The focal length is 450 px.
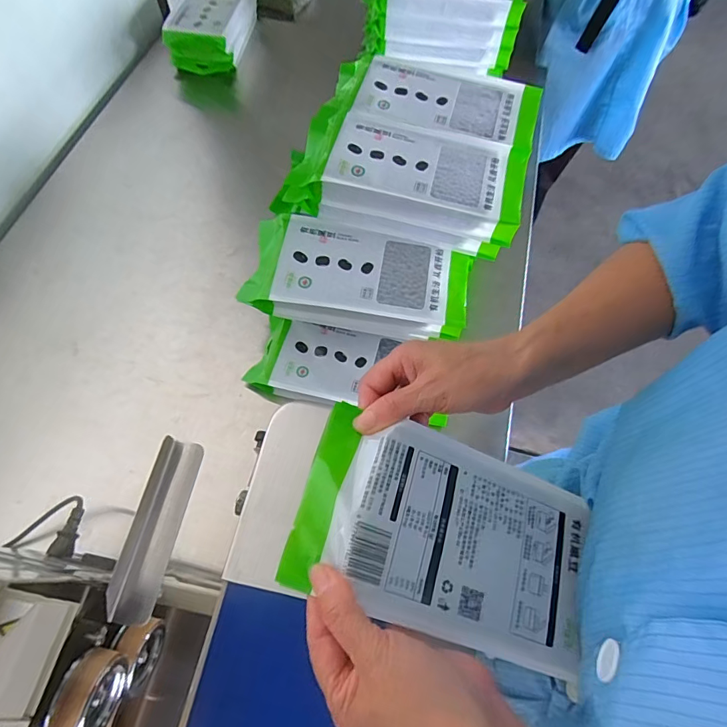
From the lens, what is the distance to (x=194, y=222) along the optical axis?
0.716 m

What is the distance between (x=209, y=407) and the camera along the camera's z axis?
58.5 cm

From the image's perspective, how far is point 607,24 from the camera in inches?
38.57

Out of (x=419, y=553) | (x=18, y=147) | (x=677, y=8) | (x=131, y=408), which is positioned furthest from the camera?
(x=677, y=8)

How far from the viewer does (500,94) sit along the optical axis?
1.908ft

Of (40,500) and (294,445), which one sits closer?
(294,445)

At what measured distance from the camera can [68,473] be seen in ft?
1.786

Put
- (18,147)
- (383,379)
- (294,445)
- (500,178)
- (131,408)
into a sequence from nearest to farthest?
(383,379) < (294,445) < (500,178) < (131,408) < (18,147)

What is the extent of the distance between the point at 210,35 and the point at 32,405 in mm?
728

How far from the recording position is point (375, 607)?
0.261 m

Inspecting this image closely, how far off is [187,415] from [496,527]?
16.48 inches

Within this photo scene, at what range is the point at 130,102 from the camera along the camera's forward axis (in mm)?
859

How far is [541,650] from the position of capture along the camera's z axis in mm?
296

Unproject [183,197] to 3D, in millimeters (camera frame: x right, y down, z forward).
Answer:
(-295, -272, 728)

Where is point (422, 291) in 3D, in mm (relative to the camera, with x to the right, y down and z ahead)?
(70, -85, 523)

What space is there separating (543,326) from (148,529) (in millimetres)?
334

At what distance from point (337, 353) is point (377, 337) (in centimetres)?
5.7

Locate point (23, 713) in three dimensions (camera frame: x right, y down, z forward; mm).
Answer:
(-168, 173, 221)

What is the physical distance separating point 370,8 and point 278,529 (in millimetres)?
875

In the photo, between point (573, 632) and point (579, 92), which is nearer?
point (573, 632)

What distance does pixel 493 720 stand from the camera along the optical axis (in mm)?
214

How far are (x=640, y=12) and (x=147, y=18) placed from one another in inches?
41.44

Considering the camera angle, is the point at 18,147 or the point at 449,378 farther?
the point at 18,147
